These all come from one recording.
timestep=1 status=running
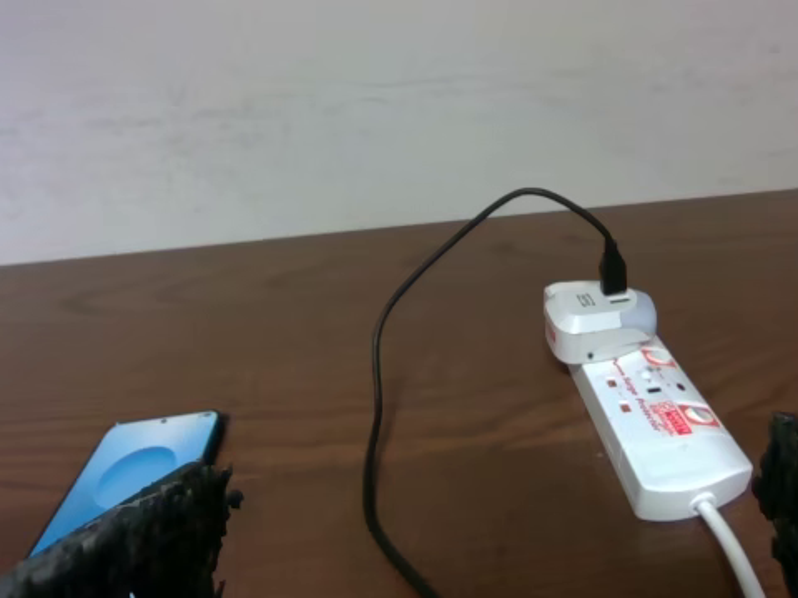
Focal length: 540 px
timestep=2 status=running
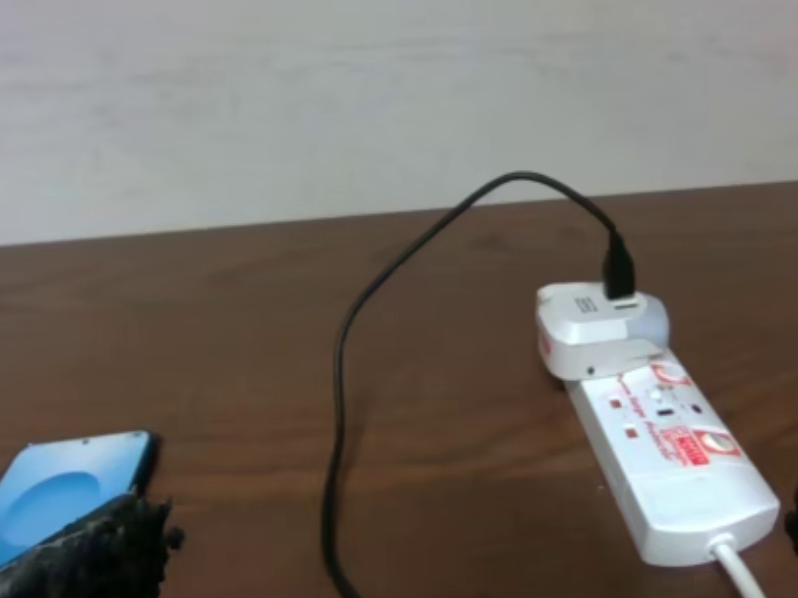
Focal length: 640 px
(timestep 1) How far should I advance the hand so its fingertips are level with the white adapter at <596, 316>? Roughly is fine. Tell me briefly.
Approx. 23 cm.
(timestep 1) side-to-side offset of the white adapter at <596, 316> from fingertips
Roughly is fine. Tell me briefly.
8 cm to the right to line up with the white adapter at <596, 316>.
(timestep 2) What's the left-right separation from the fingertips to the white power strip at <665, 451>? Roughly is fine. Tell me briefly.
About 10 cm to the right.
